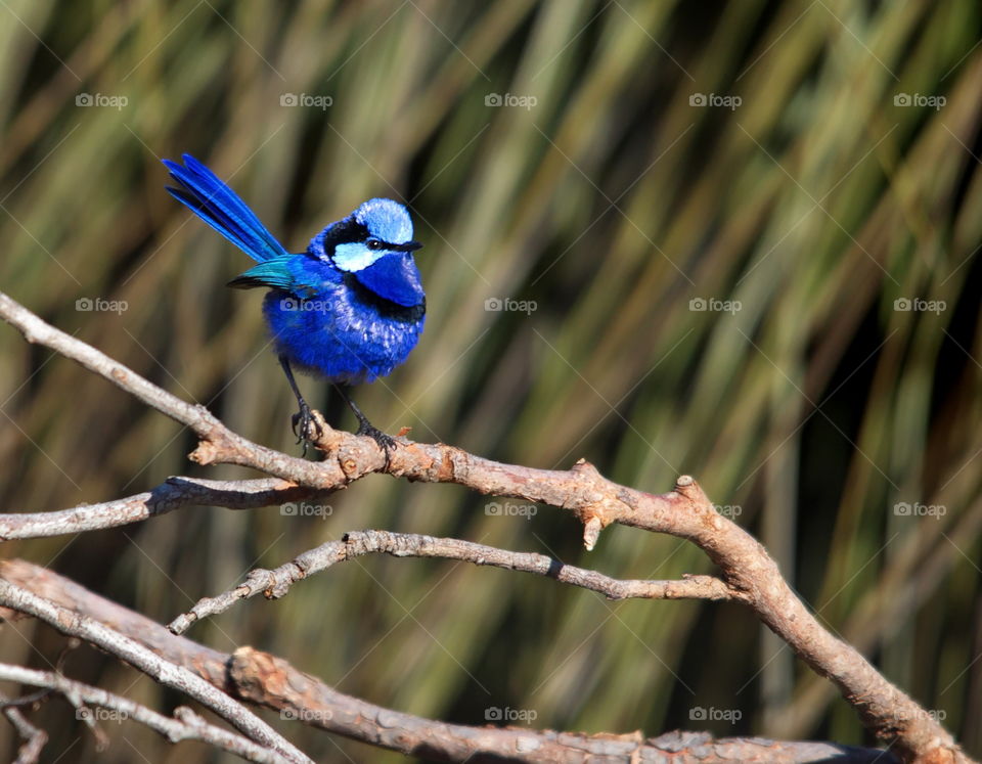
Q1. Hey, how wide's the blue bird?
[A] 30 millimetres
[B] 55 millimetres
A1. B

